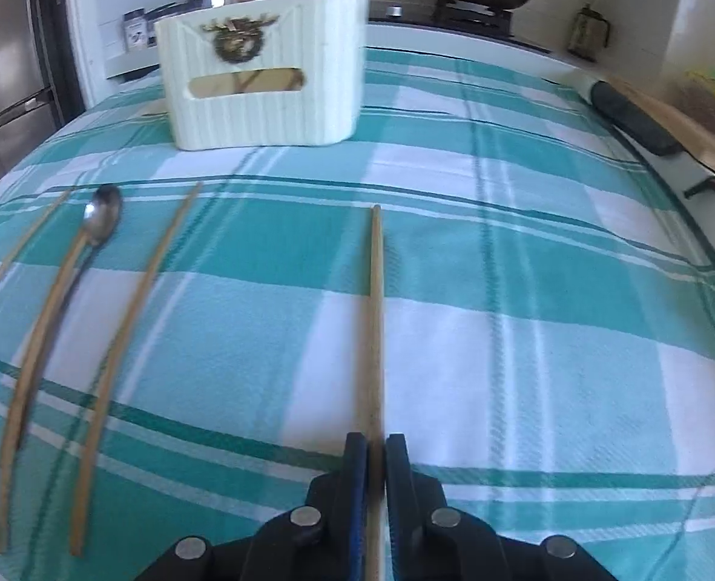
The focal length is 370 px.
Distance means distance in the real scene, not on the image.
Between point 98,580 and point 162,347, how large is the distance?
0.337 ft

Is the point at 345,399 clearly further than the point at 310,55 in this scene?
No

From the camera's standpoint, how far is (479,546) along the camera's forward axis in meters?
0.054

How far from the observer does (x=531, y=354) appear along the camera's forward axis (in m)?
0.150

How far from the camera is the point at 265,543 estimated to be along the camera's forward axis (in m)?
0.056

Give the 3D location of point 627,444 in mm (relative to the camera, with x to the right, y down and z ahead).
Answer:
(116, 62, 118)

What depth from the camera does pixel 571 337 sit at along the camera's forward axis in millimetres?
157

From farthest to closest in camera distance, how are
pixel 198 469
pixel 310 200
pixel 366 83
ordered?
pixel 366 83, pixel 310 200, pixel 198 469

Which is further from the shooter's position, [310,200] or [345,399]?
[310,200]

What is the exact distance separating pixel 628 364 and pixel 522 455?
82 mm

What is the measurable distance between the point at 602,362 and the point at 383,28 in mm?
673

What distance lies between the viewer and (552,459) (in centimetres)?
11.7

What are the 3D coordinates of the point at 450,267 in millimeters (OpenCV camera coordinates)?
(47, -12, 186)

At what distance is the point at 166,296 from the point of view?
0.551 feet

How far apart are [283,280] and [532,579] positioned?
156 mm

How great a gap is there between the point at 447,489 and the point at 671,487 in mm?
109

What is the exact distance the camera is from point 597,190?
0.871ft

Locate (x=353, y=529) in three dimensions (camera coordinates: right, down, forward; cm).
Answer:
(-0.1, 4.8, 6.4)

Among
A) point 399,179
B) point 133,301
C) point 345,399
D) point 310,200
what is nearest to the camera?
point 345,399

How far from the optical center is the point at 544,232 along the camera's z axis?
21.4cm

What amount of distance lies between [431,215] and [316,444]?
0.150 metres

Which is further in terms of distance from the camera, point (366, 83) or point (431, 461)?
point (366, 83)

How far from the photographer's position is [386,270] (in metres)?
0.183
